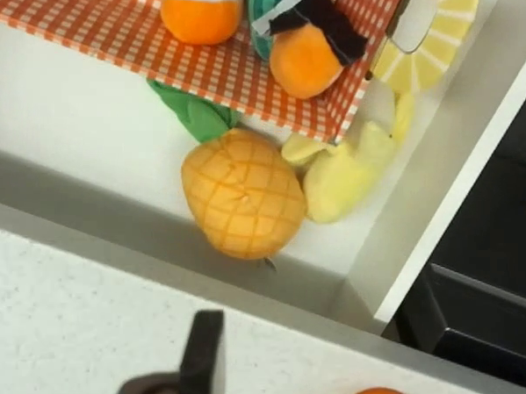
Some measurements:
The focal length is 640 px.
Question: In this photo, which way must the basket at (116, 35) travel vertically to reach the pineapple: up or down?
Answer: Down.

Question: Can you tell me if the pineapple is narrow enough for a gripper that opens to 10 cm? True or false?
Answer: True.

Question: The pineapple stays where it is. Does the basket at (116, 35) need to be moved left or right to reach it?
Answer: Right.

